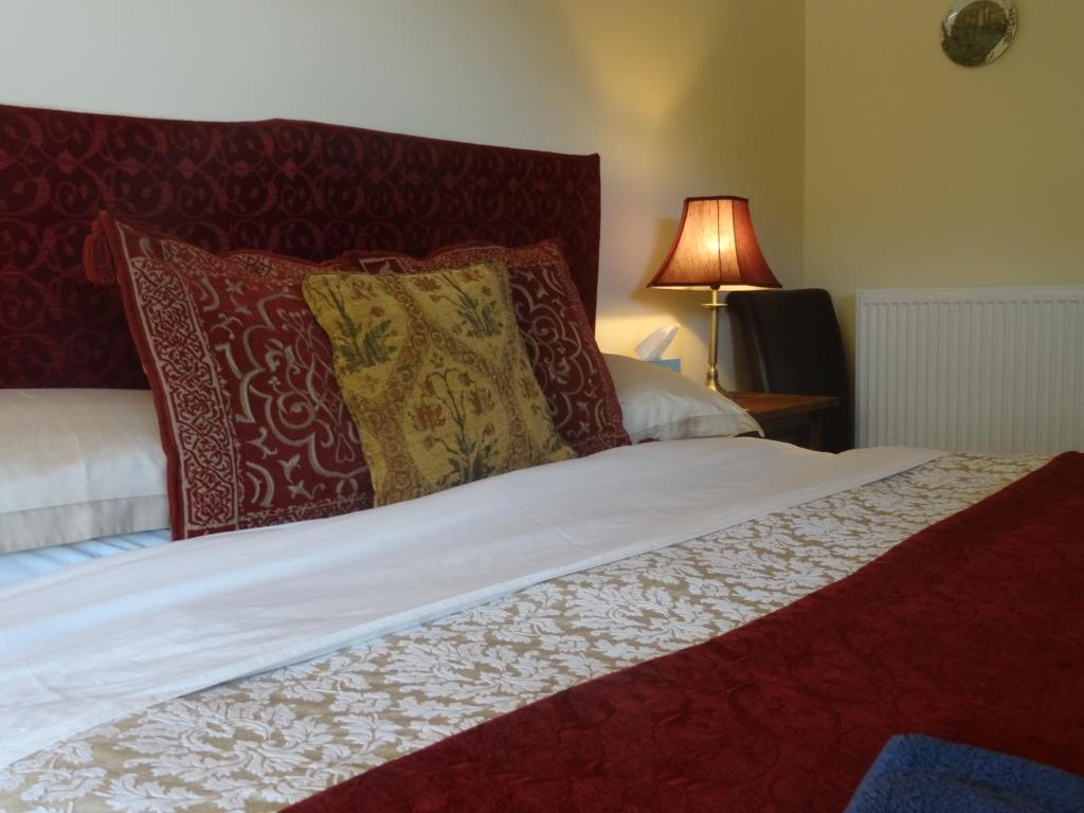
How far off is the white pillow at (672,403) from whoever took this picture? Answer in metres. Reply in plain English.
Around 3.24 meters.
How far does the decorative pillow at (238,384) lie from the point of view of this shot? Answer in metres. Reply in plain English.
2.54 meters, roughly.
Between the chair back at (798,351) and the decorative pillow at (238,384), how far is it? Answer in metres. Reply in plain English.
About 2.47 meters apart.
Could you tell me how far apart the table lamp at (715,260) and the white pillow at (672,403) really are? Answer in metres. Reply in plain English.
Looks like 0.94 meters.
